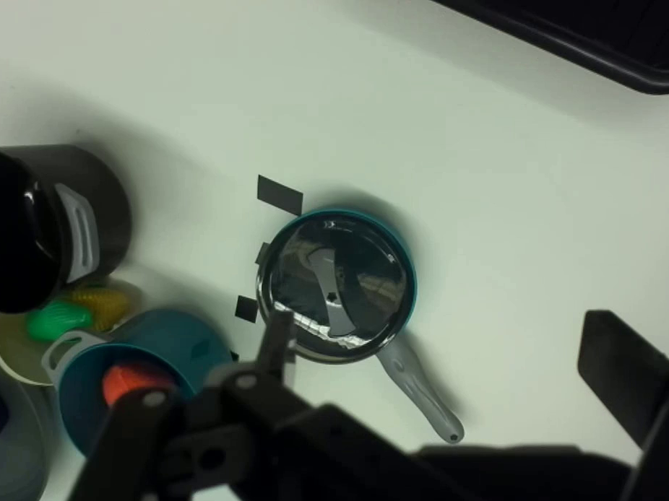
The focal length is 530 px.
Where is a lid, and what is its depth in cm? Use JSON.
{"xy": [334, 276], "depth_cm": 37.0}
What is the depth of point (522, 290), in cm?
38.9
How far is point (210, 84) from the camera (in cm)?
38.3
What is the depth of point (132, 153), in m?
0.41
